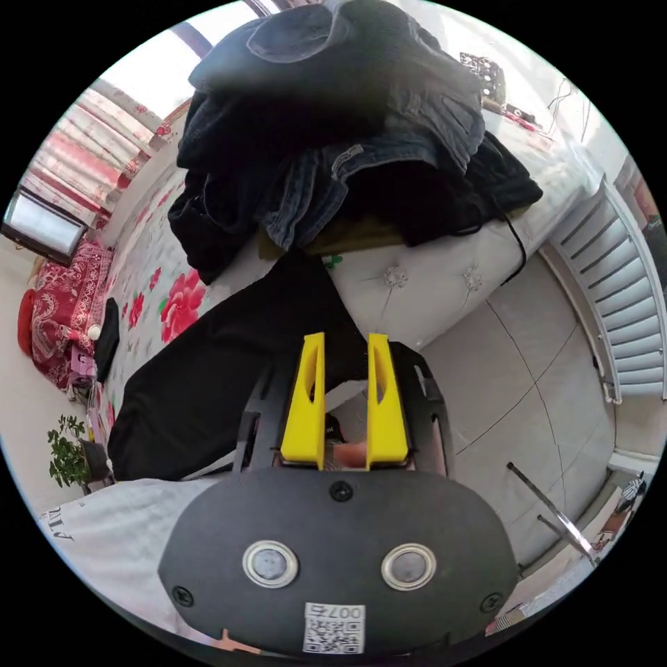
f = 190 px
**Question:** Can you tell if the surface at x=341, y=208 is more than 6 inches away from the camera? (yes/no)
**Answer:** Yes

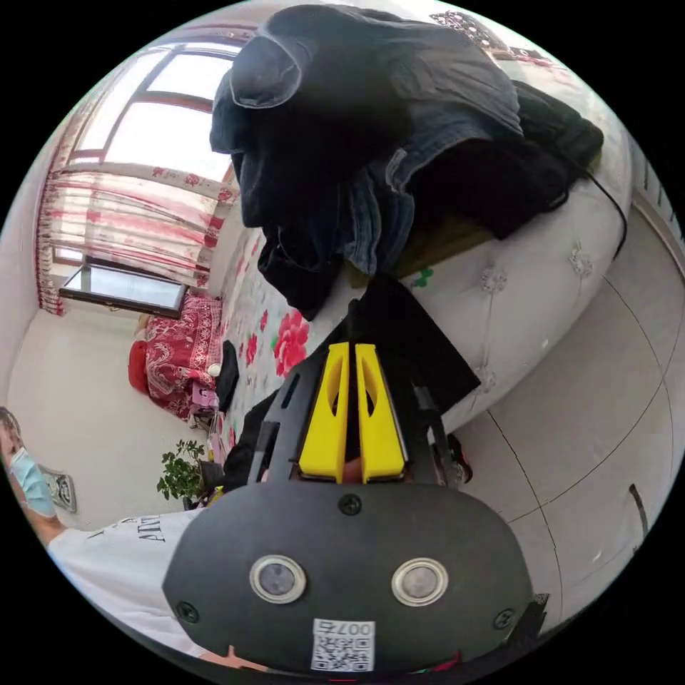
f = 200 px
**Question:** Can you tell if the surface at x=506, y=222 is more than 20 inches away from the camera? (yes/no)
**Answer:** No

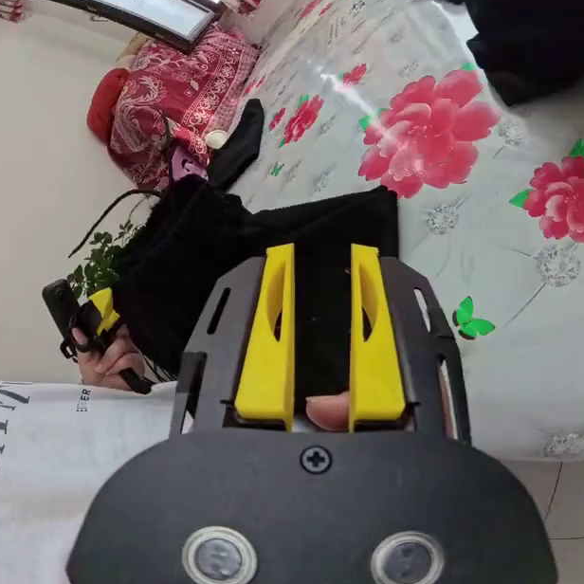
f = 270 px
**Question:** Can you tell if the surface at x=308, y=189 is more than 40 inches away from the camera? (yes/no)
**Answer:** No

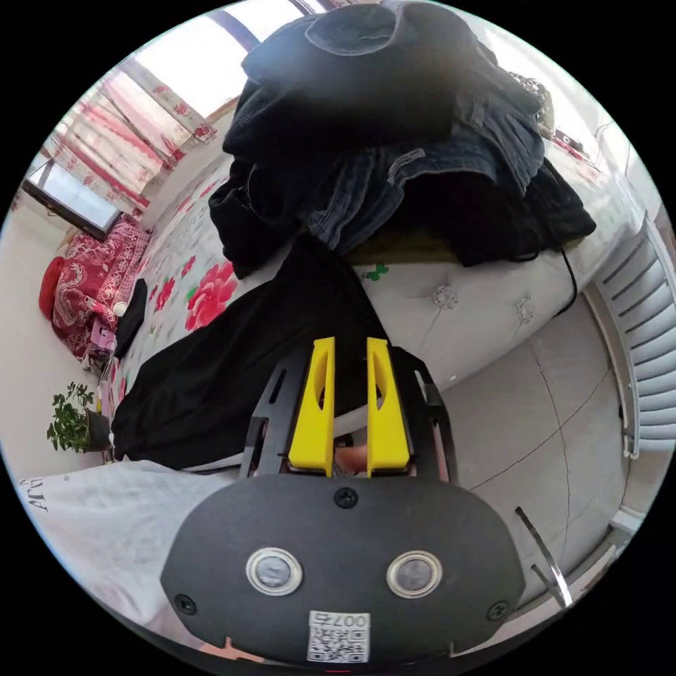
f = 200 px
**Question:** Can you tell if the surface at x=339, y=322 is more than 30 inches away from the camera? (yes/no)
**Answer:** No

